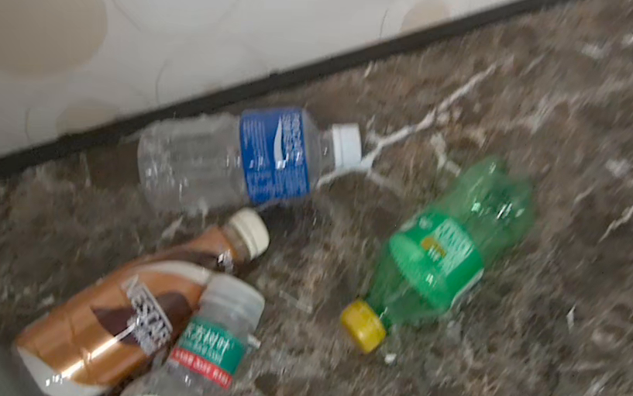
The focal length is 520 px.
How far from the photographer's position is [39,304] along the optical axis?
399mm

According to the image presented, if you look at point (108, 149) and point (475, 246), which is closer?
point (475, 246)

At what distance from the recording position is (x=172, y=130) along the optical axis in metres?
0.389

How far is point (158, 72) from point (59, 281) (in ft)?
0.601

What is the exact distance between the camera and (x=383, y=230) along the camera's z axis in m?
0.408

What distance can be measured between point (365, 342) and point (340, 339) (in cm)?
4.4

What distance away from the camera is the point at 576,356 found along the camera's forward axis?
35.7cm

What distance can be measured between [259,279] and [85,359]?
0.124 m

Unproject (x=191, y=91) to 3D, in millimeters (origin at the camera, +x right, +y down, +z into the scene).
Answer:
(-115, -96, 502)

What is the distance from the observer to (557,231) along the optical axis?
0.399 m

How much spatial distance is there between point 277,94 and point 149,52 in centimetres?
11.3

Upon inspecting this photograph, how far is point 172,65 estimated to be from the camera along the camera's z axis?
0.474 metres

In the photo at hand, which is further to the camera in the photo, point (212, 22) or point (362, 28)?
point (362, 28)

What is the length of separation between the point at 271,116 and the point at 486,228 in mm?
170

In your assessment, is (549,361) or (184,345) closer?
(184,345)

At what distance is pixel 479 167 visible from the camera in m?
0.369

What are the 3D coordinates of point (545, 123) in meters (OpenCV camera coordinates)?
(0.205, -0.062, 0.446)

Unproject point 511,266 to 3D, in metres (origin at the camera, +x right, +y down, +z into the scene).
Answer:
(0.151, 0.049, 0.389)

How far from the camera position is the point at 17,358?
12.68 inches

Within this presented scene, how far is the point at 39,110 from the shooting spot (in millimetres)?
464

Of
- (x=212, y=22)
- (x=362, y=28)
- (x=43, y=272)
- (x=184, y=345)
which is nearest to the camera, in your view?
(x=184, y=345)

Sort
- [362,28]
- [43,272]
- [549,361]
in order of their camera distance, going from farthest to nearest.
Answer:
[362,28]
[43,272]
[549,361]

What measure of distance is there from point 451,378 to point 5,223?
1.167 ft
